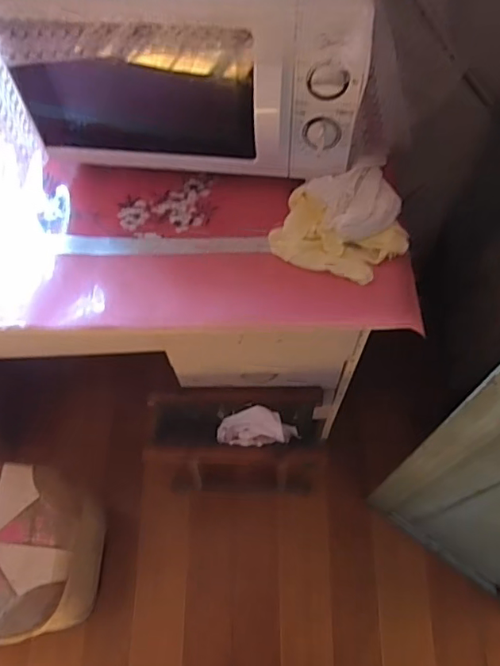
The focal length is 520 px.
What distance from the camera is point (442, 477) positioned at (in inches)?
33.85

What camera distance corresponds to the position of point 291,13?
0.623m

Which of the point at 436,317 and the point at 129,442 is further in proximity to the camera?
the point at 436,317

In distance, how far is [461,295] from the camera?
1.195m

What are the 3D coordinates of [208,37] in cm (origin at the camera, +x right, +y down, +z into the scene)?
(-4.8, -33.3, 65.4)

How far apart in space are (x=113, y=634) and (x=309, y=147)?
1136 millimetres

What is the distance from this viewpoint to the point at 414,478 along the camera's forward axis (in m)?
0.950

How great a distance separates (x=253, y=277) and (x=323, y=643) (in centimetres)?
93.2

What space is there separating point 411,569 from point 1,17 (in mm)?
1315

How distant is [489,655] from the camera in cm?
115.8

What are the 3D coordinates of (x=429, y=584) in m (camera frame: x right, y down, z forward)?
(0.448, 0.628, 1.219)

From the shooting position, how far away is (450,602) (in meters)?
1.203

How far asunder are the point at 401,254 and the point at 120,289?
410mm

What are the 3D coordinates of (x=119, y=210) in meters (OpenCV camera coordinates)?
(-0.202, -0.183, 0.841)

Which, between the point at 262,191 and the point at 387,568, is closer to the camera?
the point at 262,191

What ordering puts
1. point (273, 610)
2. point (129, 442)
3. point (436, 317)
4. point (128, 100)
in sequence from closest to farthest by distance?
point (128, 100) < point (273, 610) < point (129, 442) < point (436, 317)

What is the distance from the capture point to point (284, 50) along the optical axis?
64.4 cm

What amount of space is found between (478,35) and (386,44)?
0.417 metres

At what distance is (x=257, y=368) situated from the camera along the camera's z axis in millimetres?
944

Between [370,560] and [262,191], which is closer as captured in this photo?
[262,191]

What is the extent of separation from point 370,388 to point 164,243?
919mm

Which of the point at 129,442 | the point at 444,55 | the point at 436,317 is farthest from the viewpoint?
the point at 436,317

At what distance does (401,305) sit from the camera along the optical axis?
751mm
